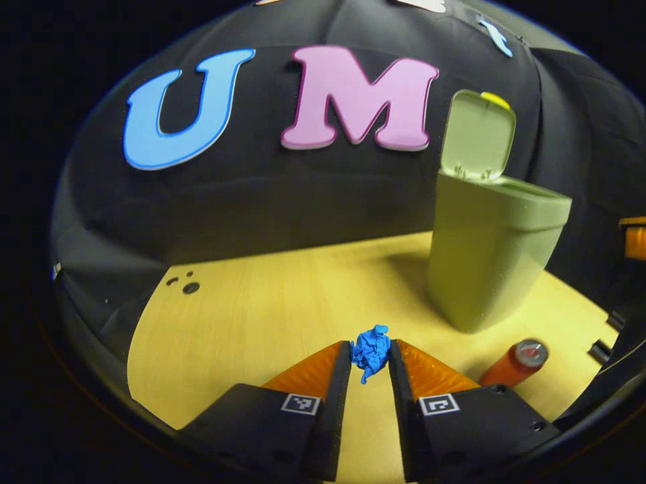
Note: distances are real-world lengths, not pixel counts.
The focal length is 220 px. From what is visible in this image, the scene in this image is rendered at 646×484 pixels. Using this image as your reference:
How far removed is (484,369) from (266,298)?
457 mm

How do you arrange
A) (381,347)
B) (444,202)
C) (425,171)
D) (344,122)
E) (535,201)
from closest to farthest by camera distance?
(381,347) → (535,201) → (444,202) → (344,122) → (425,171)

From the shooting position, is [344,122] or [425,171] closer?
[344,122]

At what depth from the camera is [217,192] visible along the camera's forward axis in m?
0.444

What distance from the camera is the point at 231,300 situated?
0.451 meters

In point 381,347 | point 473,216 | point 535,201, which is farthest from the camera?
point 473,216

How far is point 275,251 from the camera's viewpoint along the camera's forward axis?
59.7 centimetres

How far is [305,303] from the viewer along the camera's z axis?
433 millimetres

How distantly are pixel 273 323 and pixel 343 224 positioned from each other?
33.4cm

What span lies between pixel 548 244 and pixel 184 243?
31.62 inches

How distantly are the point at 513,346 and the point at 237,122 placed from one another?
0.633 meters

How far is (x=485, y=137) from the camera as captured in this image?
0.292 metres

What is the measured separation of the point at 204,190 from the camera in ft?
1.417

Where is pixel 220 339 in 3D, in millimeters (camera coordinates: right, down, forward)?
(-209, 205, 345)

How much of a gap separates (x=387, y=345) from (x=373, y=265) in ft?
1.404

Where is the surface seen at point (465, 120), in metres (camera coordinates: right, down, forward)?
(0.245, -0.263, 0.272)

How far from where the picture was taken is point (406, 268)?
51.5 cm

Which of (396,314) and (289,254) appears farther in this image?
(289,254)

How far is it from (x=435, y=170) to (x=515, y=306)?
1.438 feet

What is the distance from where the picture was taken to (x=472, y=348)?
26.0 centimetres

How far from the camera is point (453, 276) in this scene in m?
0.321

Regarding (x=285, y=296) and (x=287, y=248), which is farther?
(x=287, y=248)

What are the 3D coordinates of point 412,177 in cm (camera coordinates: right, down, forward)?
(22.6, -19.4, 50.6)
